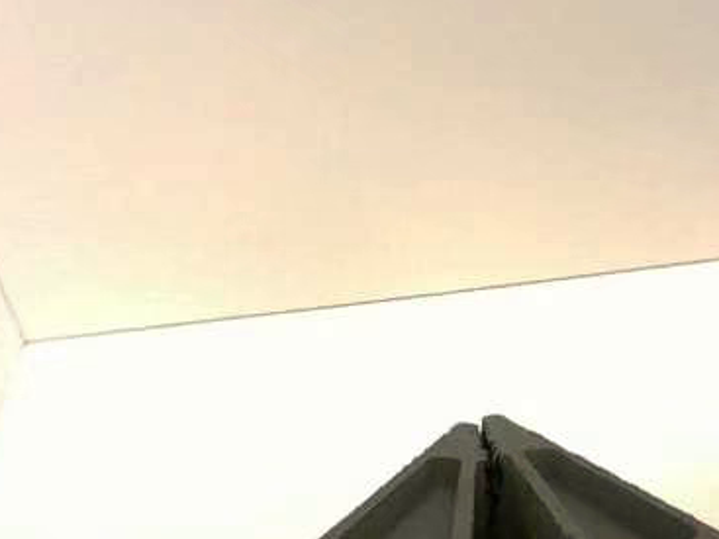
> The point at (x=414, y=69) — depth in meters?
0.548 metres
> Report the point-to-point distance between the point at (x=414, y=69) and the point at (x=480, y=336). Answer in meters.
0.195 metres
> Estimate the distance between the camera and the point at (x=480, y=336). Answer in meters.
0.612 metres
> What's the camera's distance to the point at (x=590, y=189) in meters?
0.603 metres
